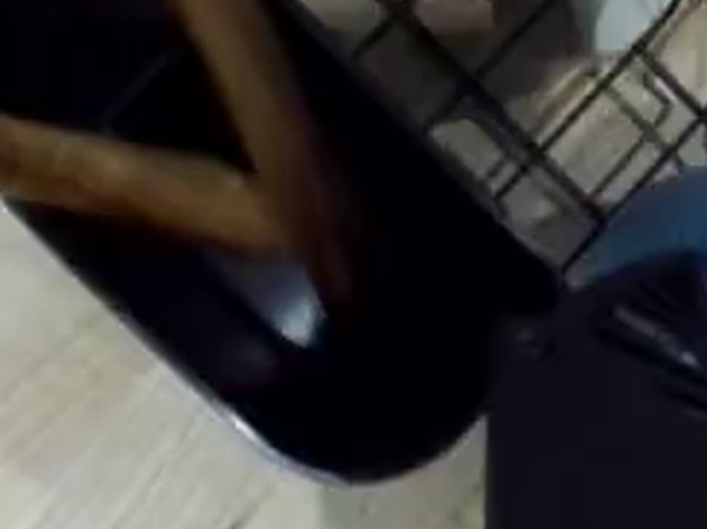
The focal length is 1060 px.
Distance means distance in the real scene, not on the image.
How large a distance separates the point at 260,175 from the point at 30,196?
0.046 metres

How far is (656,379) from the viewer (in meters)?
0.148

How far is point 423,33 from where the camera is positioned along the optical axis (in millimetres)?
297

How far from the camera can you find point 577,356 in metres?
0.155

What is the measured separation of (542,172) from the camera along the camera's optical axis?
0.994 feet

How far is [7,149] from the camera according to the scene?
0.499ft

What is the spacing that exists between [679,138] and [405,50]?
0.086 m

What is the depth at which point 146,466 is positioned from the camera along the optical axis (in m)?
0.292

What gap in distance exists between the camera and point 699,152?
0.310 metres

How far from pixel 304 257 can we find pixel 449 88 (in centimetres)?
10.6

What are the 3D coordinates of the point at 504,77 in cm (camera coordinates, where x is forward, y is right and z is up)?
(30.3, 4.4, 5.5)

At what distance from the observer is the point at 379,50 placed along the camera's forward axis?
11.80 inches

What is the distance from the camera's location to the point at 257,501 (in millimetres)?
295

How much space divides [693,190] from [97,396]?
0.166 meters

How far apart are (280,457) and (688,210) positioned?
0.306 ft

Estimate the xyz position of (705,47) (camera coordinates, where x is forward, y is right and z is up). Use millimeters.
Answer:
(312, 108, 67)

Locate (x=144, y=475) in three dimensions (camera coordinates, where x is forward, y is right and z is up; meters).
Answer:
(0.291, -0.054, -0.055)
